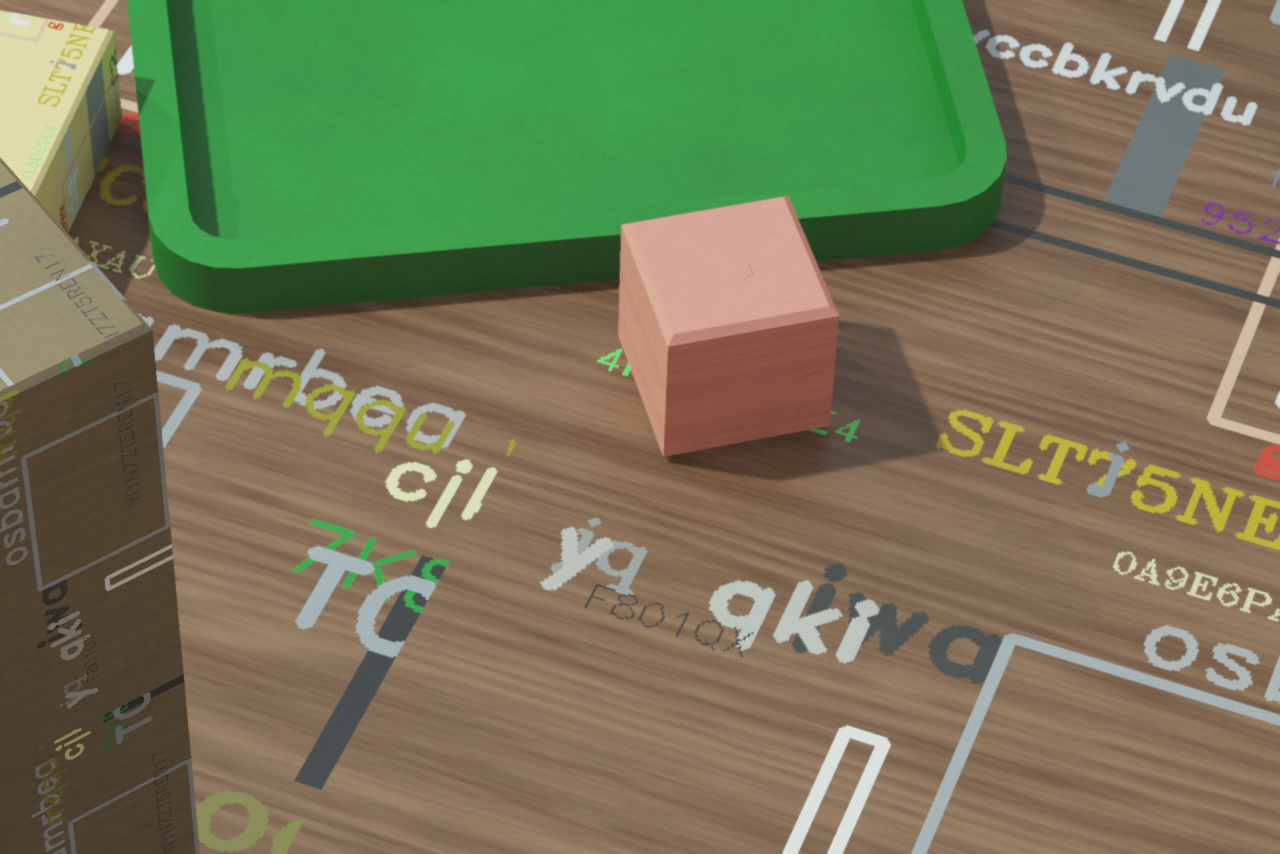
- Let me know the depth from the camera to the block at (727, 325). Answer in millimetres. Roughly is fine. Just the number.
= 674
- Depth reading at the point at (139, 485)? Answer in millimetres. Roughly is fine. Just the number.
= 476
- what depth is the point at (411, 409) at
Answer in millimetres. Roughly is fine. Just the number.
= 700
